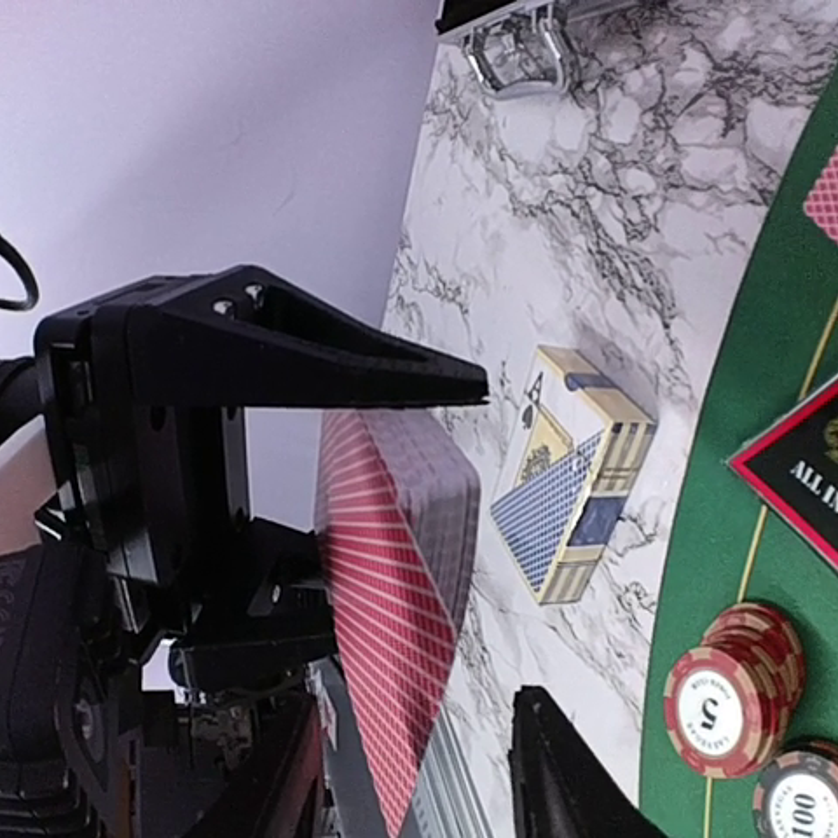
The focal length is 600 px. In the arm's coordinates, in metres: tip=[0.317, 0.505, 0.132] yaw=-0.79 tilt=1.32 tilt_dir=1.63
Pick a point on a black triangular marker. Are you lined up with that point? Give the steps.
Black triangular marker: at (831, 467)
Spot straight below the gripper: (418, 719)
Error right in the picture ≈ 0.014 m
Error up in the picture ≈ 0.044 m
Picture right, in the arm's axes = (cos(yaw), sin(yaw)) = (cos(-0.79), sin(-0.79)) = (0.704, -0.710)
Picture up, in the arm's axes = (-sin(yaw), cos(yaw)) = (0.710, 0.704)
Move = error right × picture right + error up × picture up = 0.014 × (0.704, -0.710) + 0.044 × (0.710, 0.704) = (0.041, 0.021) m
New position = tip + move = (0.317, 0.505) + (0.041, 0.021) = (0.358, 0.526) m
Length of the move = √(0.041² + 0.021²) = 0.046 m
Lined up (within 0.02 m)? 0.046 ≥ 0.02, so no
